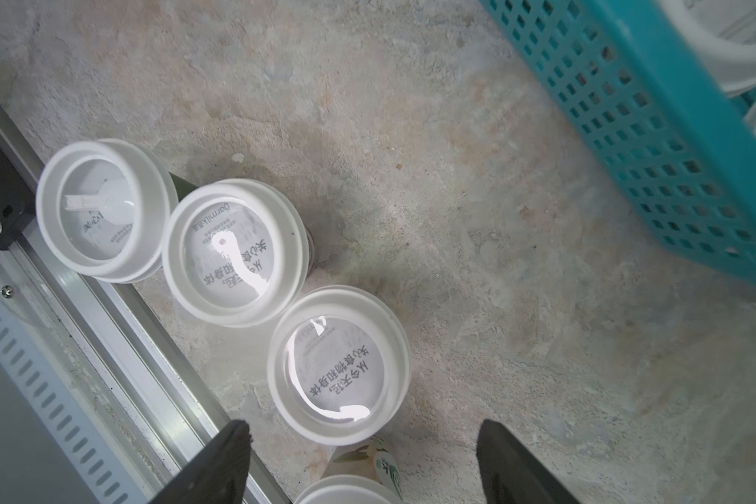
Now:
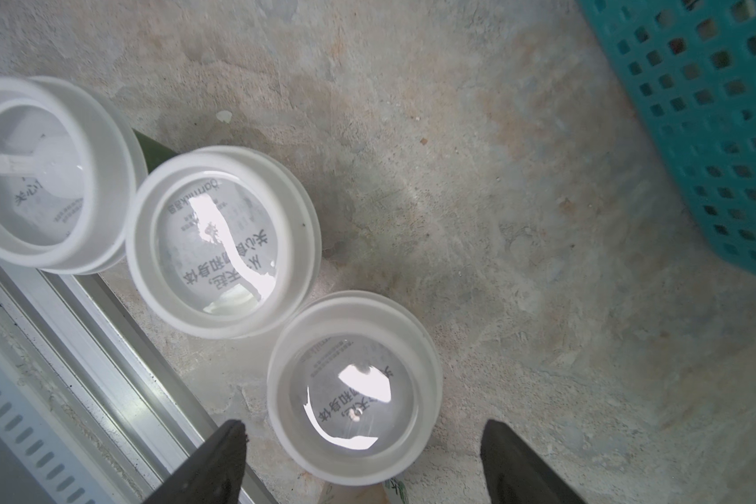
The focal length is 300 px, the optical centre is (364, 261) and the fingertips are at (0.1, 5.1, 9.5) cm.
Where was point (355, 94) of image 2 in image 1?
[341, 133]
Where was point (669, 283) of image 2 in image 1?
[627, 276]
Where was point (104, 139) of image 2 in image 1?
[149, 179]
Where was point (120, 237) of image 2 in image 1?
[157, 251]
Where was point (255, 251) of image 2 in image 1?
[257, 256]
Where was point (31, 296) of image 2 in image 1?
[84, 312]
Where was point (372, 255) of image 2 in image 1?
[361, 263]
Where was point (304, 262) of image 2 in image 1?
[294, 262]
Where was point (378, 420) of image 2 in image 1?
[359, 393]
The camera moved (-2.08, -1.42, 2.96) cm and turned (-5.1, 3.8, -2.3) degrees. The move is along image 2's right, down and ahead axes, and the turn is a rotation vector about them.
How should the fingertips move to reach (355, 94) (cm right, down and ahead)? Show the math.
In image 1: (341, 133)
Lens distortion: small
Without the rotation = (341, 133) rotated by (5.1, -3.8, 2.3) degrees = (325, 98)
Shift in x = 325 − 355 = -30 px
Pixels from centre = 325 − 364 = -39 px
Depth = (focal length × move right − pixels from centre × move ahead) / shift = (300 × (-2.08) − (-39) × 2.96) / (-30) = (-624 − (-115.44)) / (-30) = -508.56 / (-30) = 17.0 cm
Right of the camera ≈ -0.5 cm
Down from the camera ≈ -8.9 cm
From the fingertips = (right, down, depth) − fingertips = (-0.5, -8.9, 17.0) − (0.1, 5.1, 9.5) = (-0.6, -14.0, 7.5) cm
If I closed now, would that point be between the fingertips? no
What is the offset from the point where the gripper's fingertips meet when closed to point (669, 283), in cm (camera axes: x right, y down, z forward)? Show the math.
In image 1: (627, 276)
Lens distortion: small
Without the rotation = (627, 276) rotated by (5.1, -3.8, 2.3) degrees = (593, 259)
Shift in x = 593 − 669 = -76 px
Pixels from centre = 593 − 364 = 229 px
Depth = (focal length × move right − pixels from centre × move ahead) / shift = (300 × (-2.08) − 229 × 2.96) / (-76) = (-624 − 677.84) / (-76) = -1301.84 / (-76) = 17.1 cm
Right of the camera ≈ 17.5 cm
Down from the camera ≈ 1.1 cm
From the fingertips = (right, down, depth) − fingertips = (17.5, 1.1, 17.1) − (0.1, 5.1, 9.5) = (17.4, -4.0, 7.6) cm
If I closed now, would that point be between the fingertips? no
